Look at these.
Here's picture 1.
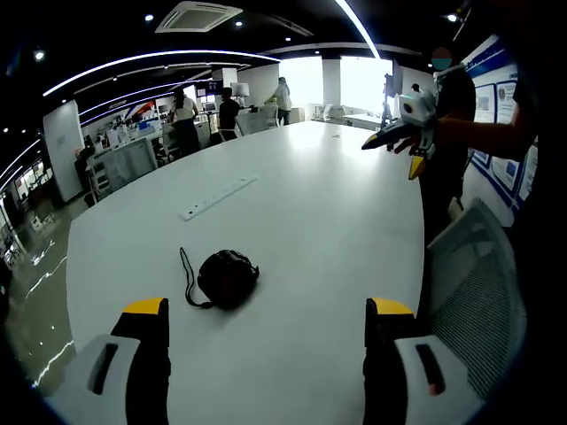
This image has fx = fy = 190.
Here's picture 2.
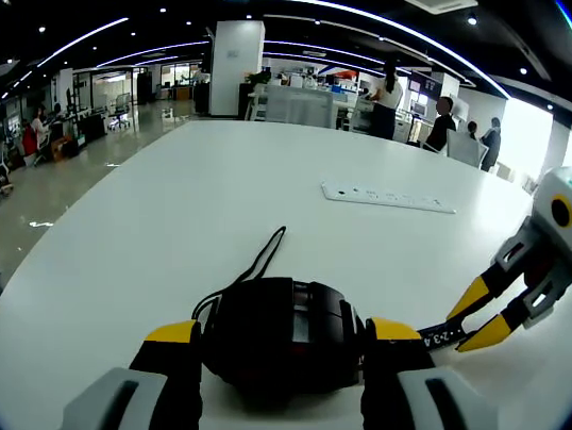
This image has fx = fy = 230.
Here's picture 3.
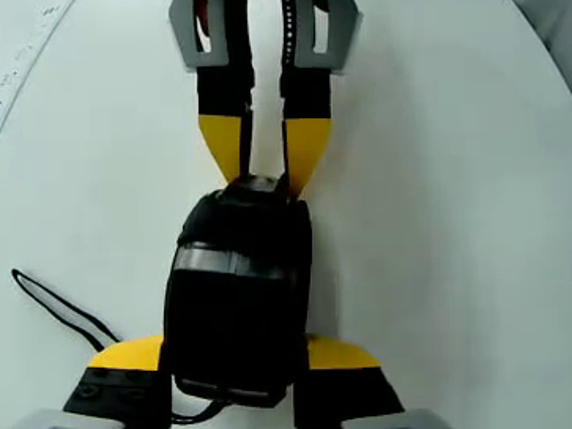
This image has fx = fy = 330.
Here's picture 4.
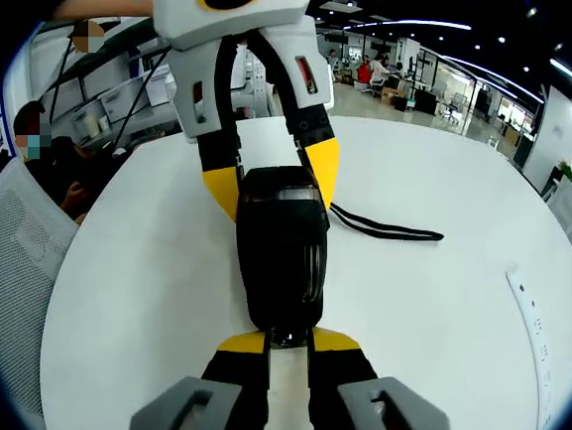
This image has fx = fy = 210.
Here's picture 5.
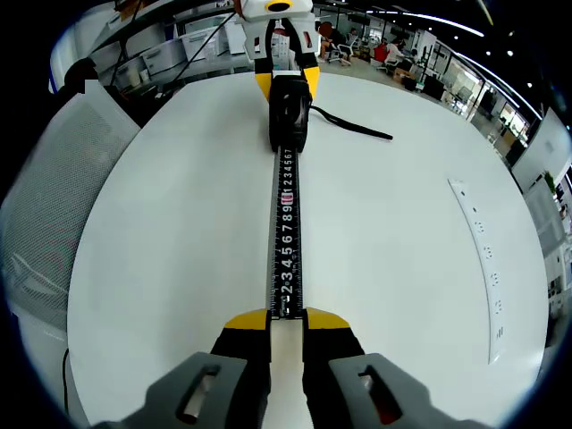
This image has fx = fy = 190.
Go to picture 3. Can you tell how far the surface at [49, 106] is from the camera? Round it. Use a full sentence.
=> The surface at [49, 106] appears at a camera distance of 23 centimetres.
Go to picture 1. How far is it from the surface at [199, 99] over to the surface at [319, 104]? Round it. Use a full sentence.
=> Taking depth into account, the surface at [199, 99] and the surface at [319, 104] are 365 centimetres apart.
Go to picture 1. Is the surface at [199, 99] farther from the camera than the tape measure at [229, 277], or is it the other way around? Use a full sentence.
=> Of the pair the surface at [199, 99] and the tape measure at [229, 277], the one farther out is the surface at [199, 99].
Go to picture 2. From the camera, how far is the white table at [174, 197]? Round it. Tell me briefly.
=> The white table at [174, 197] sits 31 centimetres from the camera.
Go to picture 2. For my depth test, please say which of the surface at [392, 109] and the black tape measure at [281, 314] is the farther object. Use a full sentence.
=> Comparing the surface at [392, 109] with the black tape measure at [281, 314], the object at greater depth is the surface at [392, 109].
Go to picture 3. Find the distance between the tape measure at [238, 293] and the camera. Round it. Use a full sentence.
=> The distance from the camera to the tape measure at [238, 293] is 9 centimetres.
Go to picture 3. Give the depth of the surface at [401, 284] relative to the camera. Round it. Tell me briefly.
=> The surface at [401, 284] sits 17 centimetres from the camera.
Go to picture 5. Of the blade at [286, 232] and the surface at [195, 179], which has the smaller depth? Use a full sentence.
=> Between the surface at [195, 179] and the blade at [286, 232], the nearer to the camera turns out to be the blade at [286, 232].
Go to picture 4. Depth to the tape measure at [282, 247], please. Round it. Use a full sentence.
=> Along the camera's viewing axis, the tape measure at [282, 247] is 10 centimetres out.
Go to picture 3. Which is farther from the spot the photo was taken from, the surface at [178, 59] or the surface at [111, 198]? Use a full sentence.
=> As for the surface at [178, 59] and the surface at [111, 198], the farther away is the surface at [178, 59].
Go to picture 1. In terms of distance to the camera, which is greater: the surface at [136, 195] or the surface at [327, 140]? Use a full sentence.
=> Seen from the camera, of the surface at [136, 195] and the surface at [327, 140] the further one is the surface at [327, 140].
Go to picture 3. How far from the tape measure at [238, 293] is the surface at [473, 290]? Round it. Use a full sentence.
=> The real-world distance between the surface at [473, 290] and the tape measure at [238, 293] is approximately 15 centimetres.
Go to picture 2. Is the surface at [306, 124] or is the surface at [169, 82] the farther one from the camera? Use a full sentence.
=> Comparing how far the surface at [306, 124] and the surface at [169, 82] are from the camera, the farther is the surface at [169, 82].
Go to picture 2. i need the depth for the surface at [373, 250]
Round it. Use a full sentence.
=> Measured from the camera, the surface at [373, 250] is 26 centimetres away.
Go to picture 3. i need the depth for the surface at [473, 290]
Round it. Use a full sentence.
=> The range from the camera to the surface at [473, 290] is 17 centimetres.
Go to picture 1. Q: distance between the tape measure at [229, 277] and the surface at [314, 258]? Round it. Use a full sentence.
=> The direct distance between the tape measure at [229, 277] and the surface at [314, 258] works out to 18 centimetres.
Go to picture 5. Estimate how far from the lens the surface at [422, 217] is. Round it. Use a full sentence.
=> The distance between the lens and the surface at [422, 217] is 18 centimetres.
